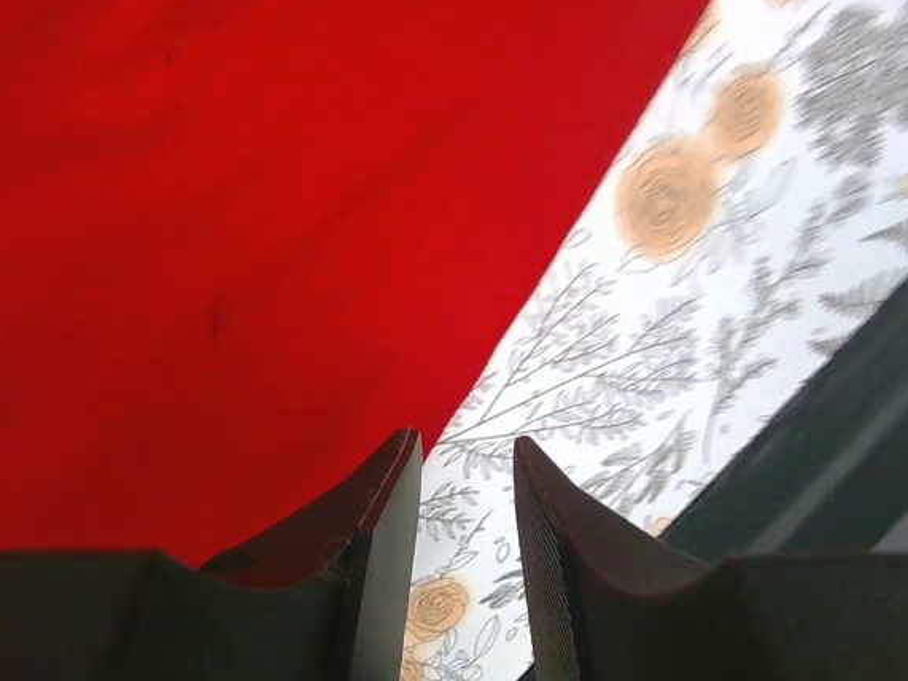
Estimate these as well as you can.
The red cloth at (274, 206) lies to the gripper's left.
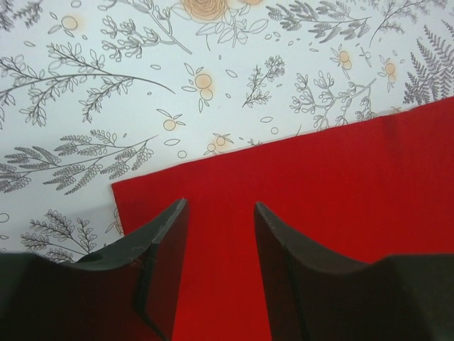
The red cloth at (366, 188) lies to the gripper's right.
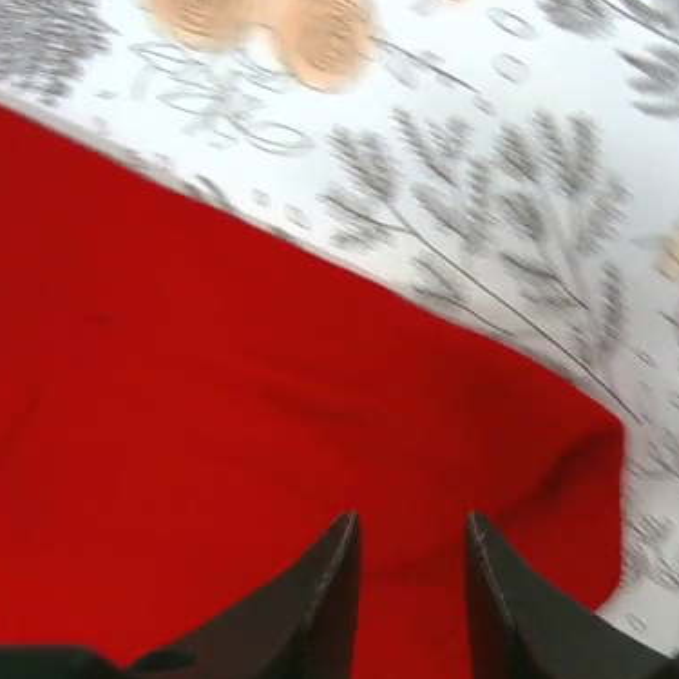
The red cloth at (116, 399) lies to the gripper's left.
